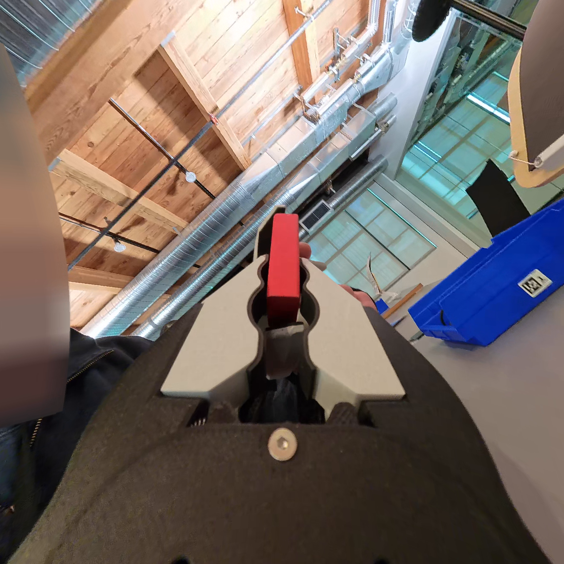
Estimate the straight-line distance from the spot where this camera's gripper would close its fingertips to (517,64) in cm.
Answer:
53.2

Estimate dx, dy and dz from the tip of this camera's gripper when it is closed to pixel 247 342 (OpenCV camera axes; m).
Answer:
(-0.012, 0.035, -0.075)

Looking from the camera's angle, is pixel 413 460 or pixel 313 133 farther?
pixel 313 133

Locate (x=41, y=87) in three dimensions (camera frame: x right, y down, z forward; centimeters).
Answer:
(-140.8, -113.8, 138.5)

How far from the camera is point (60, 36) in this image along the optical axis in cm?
114.0

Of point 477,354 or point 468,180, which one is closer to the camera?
point 477,354

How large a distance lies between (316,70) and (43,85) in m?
2.59

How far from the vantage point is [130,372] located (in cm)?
6.8

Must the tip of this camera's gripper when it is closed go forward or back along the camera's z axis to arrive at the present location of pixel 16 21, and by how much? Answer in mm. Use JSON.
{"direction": "forward", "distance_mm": 868}

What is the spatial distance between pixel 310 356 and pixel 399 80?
4.63 m

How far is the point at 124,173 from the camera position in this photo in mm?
2499

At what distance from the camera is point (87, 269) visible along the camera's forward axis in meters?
3.06

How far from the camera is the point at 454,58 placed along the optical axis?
11.661ft

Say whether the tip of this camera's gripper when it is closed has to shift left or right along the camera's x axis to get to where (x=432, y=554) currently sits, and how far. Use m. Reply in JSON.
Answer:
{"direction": "right", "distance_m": 0.023}

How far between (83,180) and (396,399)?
2.81 meters

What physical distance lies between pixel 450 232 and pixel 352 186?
212.7 centimetres

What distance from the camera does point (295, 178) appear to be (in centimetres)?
366.7

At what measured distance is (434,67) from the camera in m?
2.87

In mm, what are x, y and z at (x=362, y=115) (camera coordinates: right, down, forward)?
(1212, -2524, 3583)

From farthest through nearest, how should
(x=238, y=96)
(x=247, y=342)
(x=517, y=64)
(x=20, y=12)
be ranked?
1. (x=238, y=96)
2. (x=20, y=12)
3. (x=517, y=64)
4. (x=247, y=342)

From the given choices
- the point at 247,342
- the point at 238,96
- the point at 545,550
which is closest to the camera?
the point at 247,342

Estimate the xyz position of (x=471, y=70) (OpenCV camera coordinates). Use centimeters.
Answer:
(335.8, -375.3, 419.0)

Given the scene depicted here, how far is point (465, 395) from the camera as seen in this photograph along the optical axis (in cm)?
33.6

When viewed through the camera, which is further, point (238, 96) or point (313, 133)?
point (313, 133)

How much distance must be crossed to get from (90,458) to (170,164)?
107.60 inches

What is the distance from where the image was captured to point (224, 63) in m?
2.34

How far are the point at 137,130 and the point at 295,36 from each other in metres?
1.69
